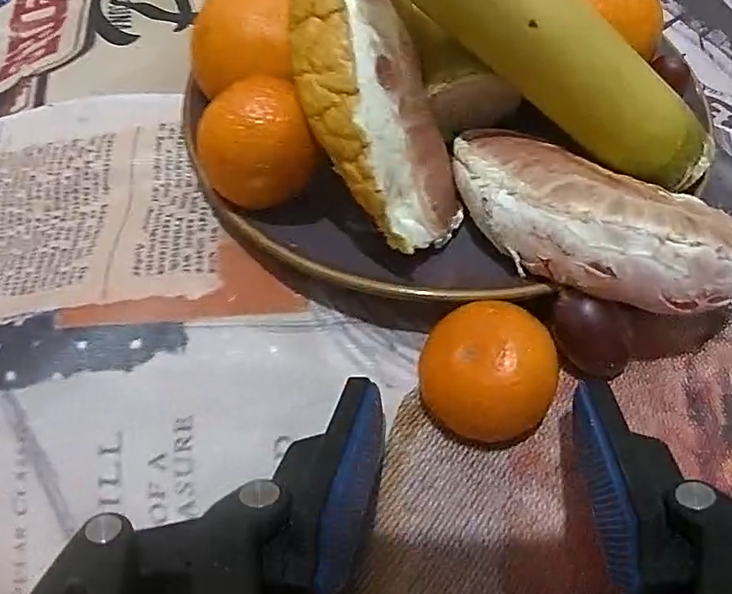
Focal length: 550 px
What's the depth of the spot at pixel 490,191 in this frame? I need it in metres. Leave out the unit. 0.140
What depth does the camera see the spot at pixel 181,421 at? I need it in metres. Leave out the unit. 0.135
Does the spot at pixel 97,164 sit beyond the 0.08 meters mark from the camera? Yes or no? yes
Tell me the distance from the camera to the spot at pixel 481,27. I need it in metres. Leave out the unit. 0.132
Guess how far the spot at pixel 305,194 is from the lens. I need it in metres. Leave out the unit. 0.165
